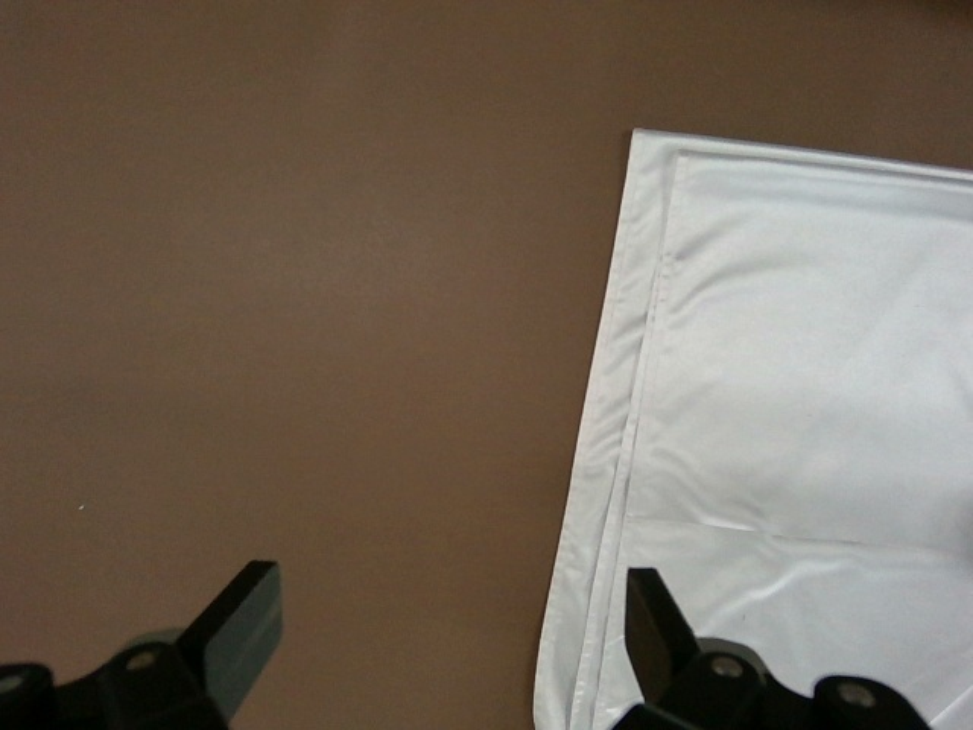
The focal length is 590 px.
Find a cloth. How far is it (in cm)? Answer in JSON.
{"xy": [776, 452], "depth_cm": 56.8}
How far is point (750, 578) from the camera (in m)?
0.579
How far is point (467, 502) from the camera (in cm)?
59.8
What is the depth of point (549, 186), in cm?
56.6
